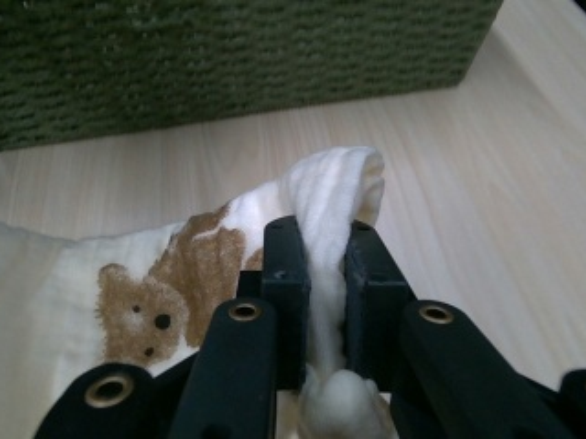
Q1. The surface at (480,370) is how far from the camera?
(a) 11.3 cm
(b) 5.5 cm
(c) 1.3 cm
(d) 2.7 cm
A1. (b) 5.5 cm

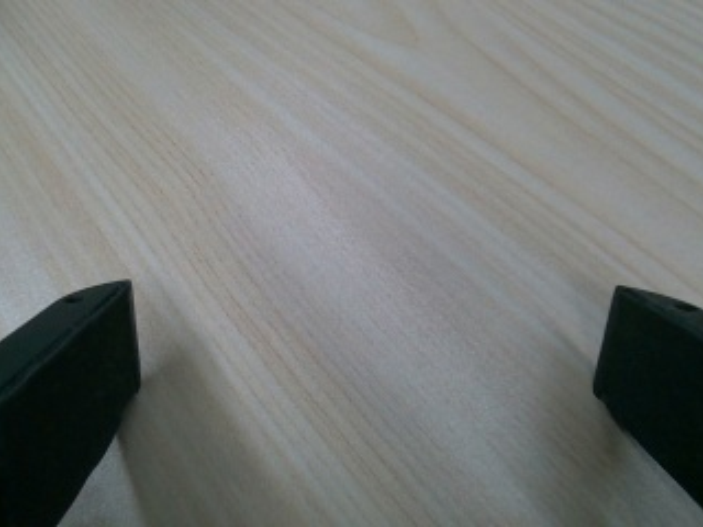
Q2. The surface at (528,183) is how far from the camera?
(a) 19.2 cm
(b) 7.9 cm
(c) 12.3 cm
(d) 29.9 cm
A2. (c) 12.3 cm

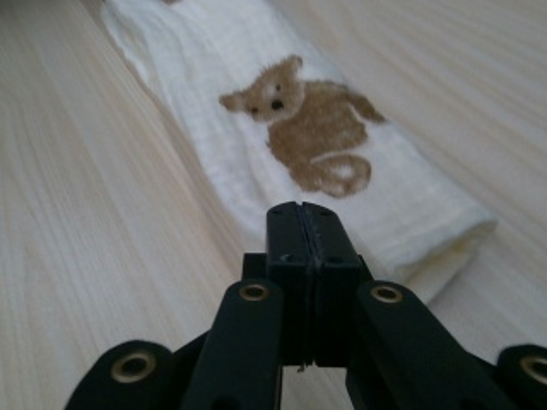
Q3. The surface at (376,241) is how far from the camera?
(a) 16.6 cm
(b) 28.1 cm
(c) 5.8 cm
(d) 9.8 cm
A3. (d) 9.8 cm

